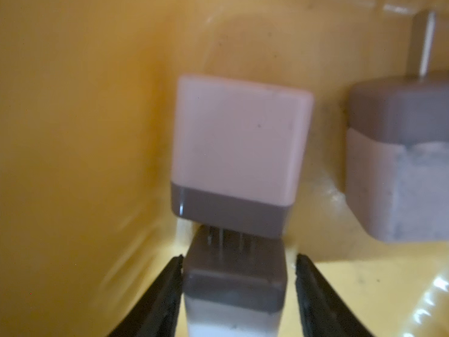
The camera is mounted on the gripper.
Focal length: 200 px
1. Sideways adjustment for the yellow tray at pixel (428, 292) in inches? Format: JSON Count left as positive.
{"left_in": -3.6}
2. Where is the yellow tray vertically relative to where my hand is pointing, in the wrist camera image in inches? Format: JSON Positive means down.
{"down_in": 0.5}
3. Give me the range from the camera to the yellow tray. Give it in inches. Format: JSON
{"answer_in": 3.9}
